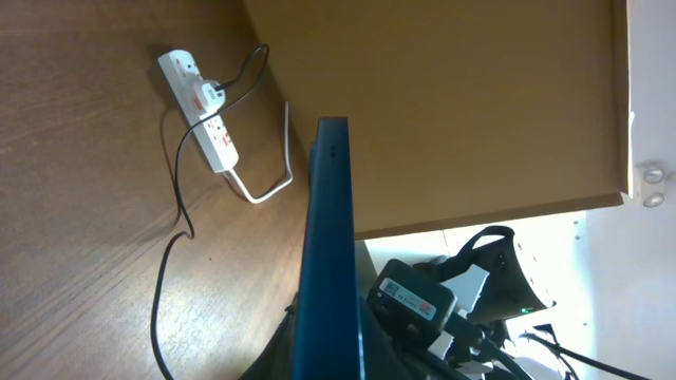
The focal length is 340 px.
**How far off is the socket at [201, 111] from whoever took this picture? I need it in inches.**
21.2 in

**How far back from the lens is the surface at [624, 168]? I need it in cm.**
80.7 cm

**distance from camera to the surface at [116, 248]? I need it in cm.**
40.2 cm

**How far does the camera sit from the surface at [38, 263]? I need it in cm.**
32.6 cm

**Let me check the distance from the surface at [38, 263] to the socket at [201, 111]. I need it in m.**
0.297 m

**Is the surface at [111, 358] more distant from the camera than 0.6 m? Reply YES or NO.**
NO

